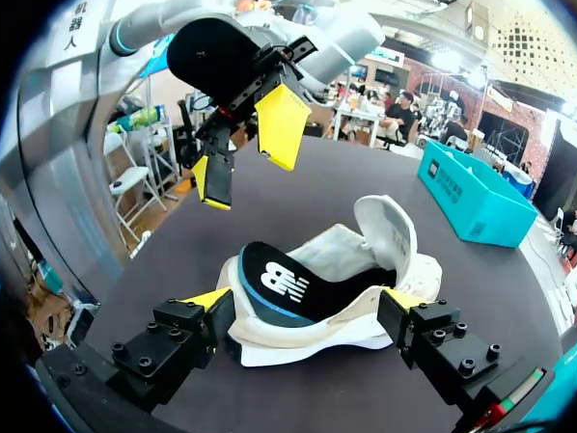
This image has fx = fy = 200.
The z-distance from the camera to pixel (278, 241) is 33.3 cm.
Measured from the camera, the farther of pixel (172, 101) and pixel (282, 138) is pixel (172, 101).
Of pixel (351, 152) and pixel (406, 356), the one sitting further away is pixel (351, 152).
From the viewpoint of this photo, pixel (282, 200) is 43.2 cm away.
